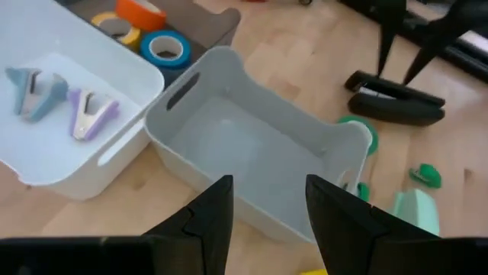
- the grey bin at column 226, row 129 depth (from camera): 12.4 inches
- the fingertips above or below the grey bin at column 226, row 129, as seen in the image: below
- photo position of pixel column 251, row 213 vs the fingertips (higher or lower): lower
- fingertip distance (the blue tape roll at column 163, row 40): 11.4 inches
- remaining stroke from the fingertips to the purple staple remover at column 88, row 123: 6.1 inches
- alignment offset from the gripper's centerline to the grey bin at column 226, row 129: left: 1.4 inches, down: 1.6 inches
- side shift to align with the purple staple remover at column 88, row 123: left: 7.0 inches
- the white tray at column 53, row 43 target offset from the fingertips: left: 9.6 inches, up: 2.5 inches, forward: 8.7 inches
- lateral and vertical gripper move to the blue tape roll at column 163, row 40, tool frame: left: 4.8 inches, up: 2.7 inches
